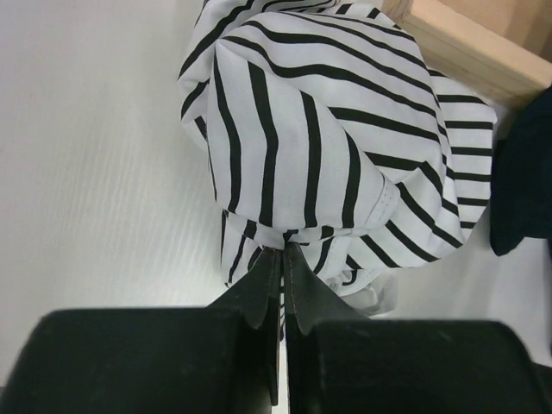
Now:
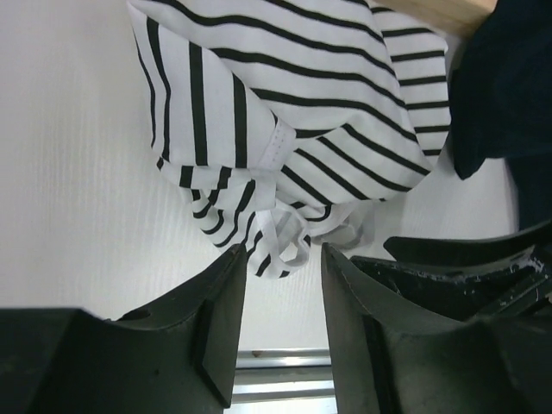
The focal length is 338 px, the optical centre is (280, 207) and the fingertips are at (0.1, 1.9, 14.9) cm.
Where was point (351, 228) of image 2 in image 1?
[372, 291]
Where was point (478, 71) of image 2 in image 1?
[527, 146]
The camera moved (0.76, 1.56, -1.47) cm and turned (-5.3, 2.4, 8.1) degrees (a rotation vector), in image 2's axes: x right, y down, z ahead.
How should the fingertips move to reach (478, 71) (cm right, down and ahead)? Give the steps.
Match in image 1: (527, 146)
Lens distortion: small
With the camera's turn undone = (527, 146) rotated by (5.3, -2.4, -8.1) degrees = (499, 82)
Shift in x = 499 - 478 = 21 px
Pixels from centre = 499 - 280 = 219 px
Depth = (focal length * move right - pixels from centre * move ahead) / shift = (338 * 0.76 - 219 * (-1.47)) / 21 = (256.88 - (-321.93)) / 21 = 578.81 / 21 = 27.6 cm
Right of the camera ≈ 16.4 cm
Down from the camera ≈ -11.3 cm
From the fingertips = (right, down, depth) - fingertips = (16.4, -11.3, 27.6) - (0.1, 1.9, 14.9) = (16.3, -13.2, 12.7) cm
Between the fingers? no
